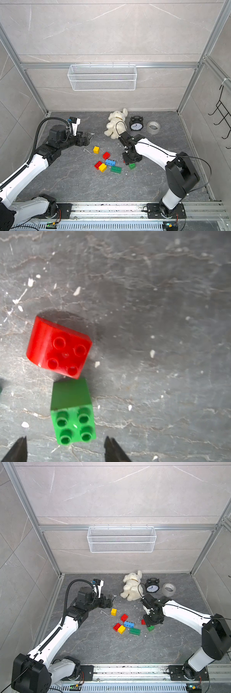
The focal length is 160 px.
Q: Quick one: depth of the small green brick seen at <73, 416>? Roughly is fine.
A: 111 mm.
Q: For this image, is the table seen at <192, 361> less than 400 mm away from the camera?
A: Yes.
Q: Q: distance between the red square brick seen at <60, 347> and point <181, 308>? Roughly is fine.
A: 107 mm.
Q: Does the camera see point <181, 308> from a shorter distance than the red square brick seen at <60, 347>?
A: No.
Q: How much distance separates the camera from point <21, 286>? Roughly is fine.
A: 108 mm.
Q: Compared with point <39, 326>, is point <128, 392> closer to the camera?
A: No.
